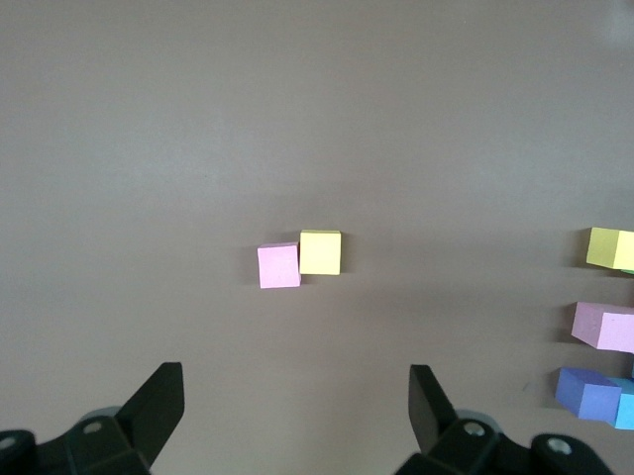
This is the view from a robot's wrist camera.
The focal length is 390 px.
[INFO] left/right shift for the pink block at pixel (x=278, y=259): Left: 2 inches.
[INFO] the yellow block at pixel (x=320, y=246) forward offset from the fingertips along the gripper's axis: 16 inches.
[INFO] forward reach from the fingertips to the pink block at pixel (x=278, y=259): 16 inches.
